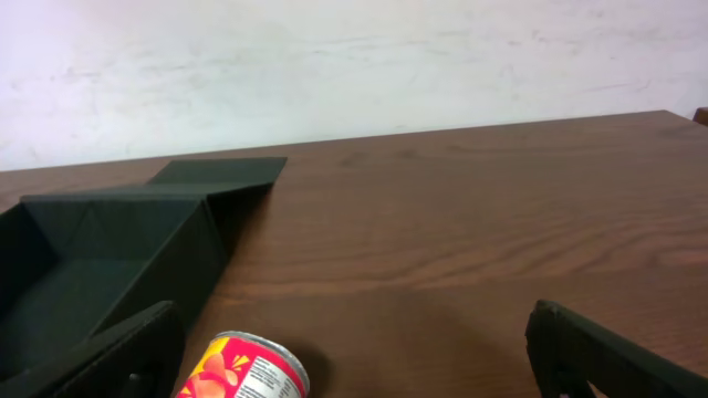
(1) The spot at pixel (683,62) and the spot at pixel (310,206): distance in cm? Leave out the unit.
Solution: 64
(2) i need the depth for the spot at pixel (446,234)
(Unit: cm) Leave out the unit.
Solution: 37
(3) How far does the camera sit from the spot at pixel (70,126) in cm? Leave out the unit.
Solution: 60
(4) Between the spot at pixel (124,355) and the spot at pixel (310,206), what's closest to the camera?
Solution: spot at pixel (124,355)
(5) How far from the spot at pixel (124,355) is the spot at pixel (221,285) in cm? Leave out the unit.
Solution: 28
